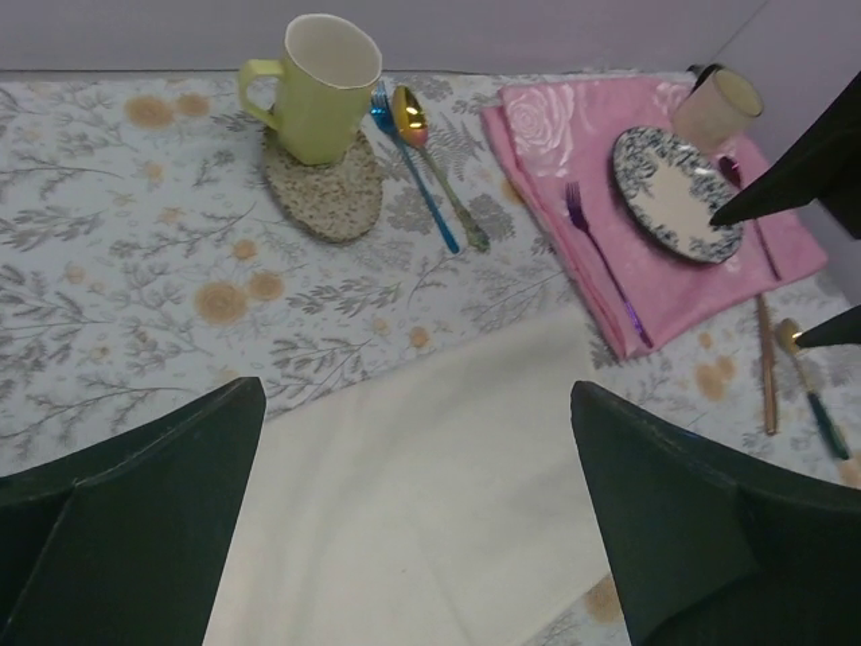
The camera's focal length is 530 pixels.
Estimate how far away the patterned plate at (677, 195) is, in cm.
70.5
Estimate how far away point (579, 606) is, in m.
0.440
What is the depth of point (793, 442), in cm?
61.8
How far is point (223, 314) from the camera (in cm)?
43.1
